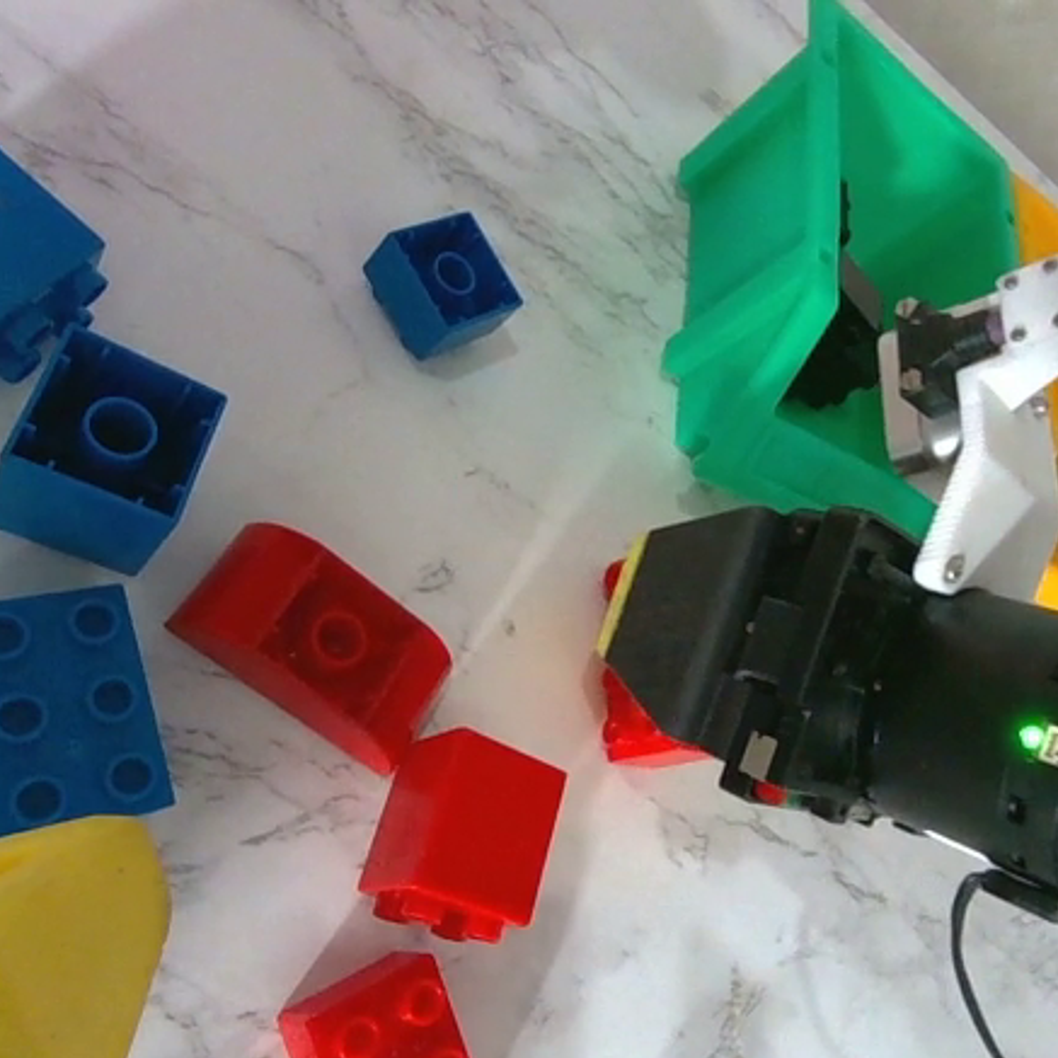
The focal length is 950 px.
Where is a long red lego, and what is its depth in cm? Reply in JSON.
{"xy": [463, 841], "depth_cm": 21.5}
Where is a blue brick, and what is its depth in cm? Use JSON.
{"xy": [102, 458], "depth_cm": 18.2}
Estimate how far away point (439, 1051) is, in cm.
20.6
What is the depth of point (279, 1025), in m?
0.209
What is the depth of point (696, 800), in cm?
30.1
